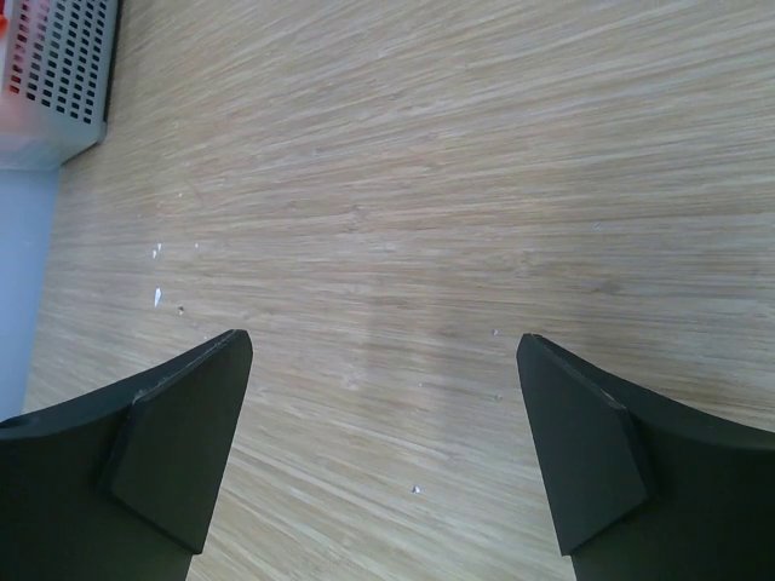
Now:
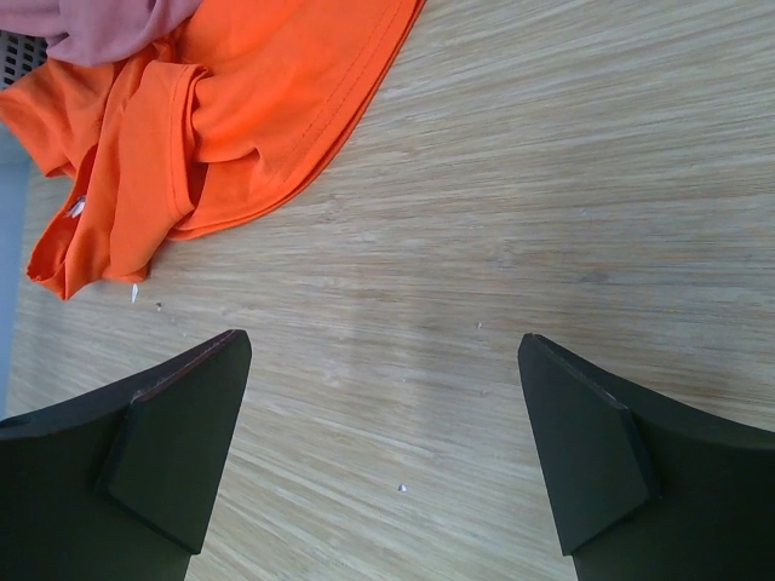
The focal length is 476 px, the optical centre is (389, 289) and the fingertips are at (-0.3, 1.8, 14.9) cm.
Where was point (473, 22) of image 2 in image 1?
[495, 47]
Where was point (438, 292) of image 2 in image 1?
[457, 300]
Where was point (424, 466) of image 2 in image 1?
[438, 468]
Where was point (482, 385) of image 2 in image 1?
[497, 390]
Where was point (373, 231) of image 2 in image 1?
[394, 241]
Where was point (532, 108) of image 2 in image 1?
[550, 128]
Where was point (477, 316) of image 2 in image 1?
[494, 324]
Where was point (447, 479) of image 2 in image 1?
[460, 481]
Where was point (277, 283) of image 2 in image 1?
[299, 290]
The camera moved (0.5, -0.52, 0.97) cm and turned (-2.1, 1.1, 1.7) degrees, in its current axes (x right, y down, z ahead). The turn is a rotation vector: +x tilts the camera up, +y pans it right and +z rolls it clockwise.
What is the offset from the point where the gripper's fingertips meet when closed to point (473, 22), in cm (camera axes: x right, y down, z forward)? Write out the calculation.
Match in image 1: (495, 47)
Lens distortion: small
With the camera's turn undone = (495, 47) rotated by (2.1, -1.1, -1.7) degrees = (480, 23)
Shift in x = 480 − 473 = 7 px, too small to triangulate
Estimated depth ≈ 20.8 cm
Right of the camera = (x − centre x) × depth ÷ focal length = (473 − 389) × 20.8 ÷ 476 = 3.7 cm
Down from the camera = (y − centre y) × depth ÷ focal length = (22 − 289) × 20.8 ÷ 476 = -11.7 cm
From the fingertips = (right, down, depth) − fingertips = (3.7, -11.7, 20.8) − (-0.3, 1.8, 14.9) = (4.0, -13.5, 5.9) cm
Between the fingers? no
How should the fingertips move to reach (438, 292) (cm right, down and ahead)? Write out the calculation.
Match in image 1: (457, 300)
Lens distortion: small
With the camera's turn undone = (457, 300) rotated by (2.1, -1.1, -1.7) degrees = (448, 281)
Shift in y = 281 − 292 = -11 px
Pixels from centre = 281 − 289 = -8 px
Depth = (focal length × move down − pixels from centre × move ahead) ÷ shift = (476 × (-0.52) − (-8) × 0.97) ÷ (-11) = (-247.52 − (-7.76)) ÷ (-11) = -239.76 ÷ (-11) = 21.8 cm
Right of the camera = (x − centre x) × depth ÷ focal length = (438 − 389) × 21.8 ÷ 476 = 2.2 cm
Down from the camera = (y − centre y) × depth ÷ focal length = (292 − 289) × 21.8 ÷ 476 = 0.1 cm
From the fingertips = (right, down, depth) − fingertips = (2.2, 0.1, 21.8) − (-0.3, 1.8, 14.9) = (2.5, -1.7, 6.9) cm
Between the fingers? no
